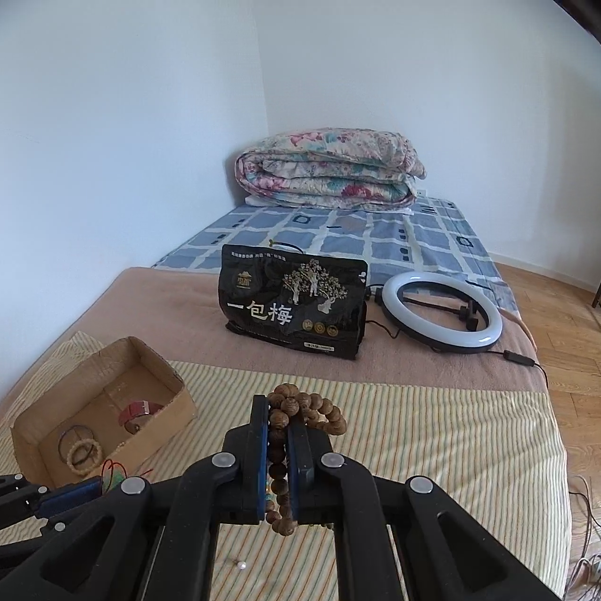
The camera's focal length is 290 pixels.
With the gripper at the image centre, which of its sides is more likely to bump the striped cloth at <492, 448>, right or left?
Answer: right
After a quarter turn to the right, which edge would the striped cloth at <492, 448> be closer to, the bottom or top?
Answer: bottom
